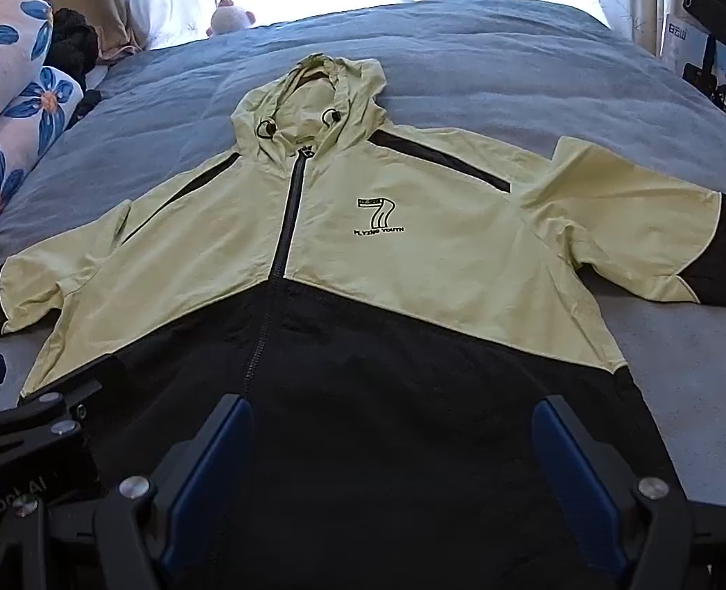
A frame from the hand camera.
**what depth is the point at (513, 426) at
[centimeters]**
25.4 centimeters

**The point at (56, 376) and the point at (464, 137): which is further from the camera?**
The point at (464, 137)

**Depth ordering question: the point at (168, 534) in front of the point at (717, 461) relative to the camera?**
Yep

